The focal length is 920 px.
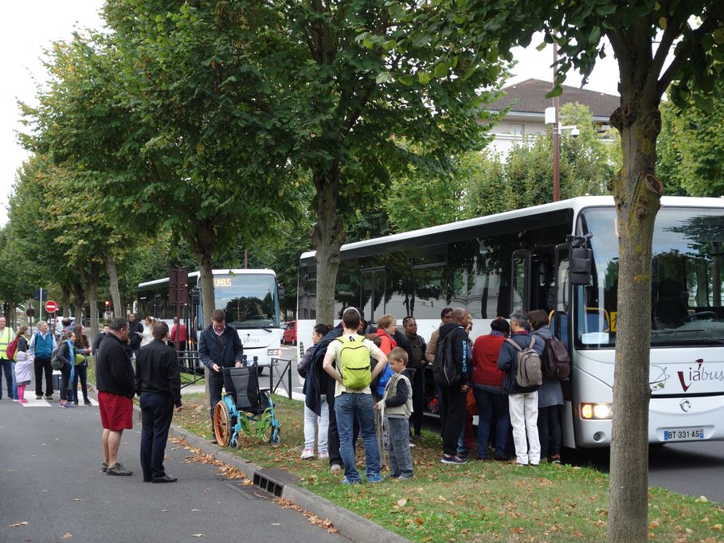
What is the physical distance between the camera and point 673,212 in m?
11.6

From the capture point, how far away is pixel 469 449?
12.0m

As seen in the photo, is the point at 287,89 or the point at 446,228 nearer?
the point at 287,89

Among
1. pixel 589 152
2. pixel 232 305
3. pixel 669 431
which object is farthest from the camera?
pixel 589 152

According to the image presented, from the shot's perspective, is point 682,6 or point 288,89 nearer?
point 682,6

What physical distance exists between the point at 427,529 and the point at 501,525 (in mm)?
625

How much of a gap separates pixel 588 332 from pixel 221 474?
15.7 ft

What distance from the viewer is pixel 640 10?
5.91 meters

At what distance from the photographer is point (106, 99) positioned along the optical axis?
17408 millimetres

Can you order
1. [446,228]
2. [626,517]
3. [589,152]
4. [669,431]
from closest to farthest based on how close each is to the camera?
[626,517] → [669,431] → [446,228] → [589,152]

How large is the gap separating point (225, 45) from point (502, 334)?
16.5 ft

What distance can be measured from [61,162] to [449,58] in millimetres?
13343

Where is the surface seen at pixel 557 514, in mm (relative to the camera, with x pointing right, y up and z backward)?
(1658, -2067, -7816)

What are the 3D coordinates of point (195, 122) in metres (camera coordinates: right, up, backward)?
(-2.31, 2.07, -12.77)

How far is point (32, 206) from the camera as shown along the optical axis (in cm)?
4382

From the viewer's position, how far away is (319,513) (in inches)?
332

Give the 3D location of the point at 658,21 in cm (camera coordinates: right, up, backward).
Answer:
(208, 176, -646)

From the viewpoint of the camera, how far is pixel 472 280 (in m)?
14.3

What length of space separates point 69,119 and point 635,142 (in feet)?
45.4

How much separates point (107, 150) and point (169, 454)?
24.0 feet

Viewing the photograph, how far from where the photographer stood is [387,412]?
985cm

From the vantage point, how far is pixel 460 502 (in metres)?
8.40

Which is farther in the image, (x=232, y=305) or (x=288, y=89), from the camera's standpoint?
(x=232, y=305)
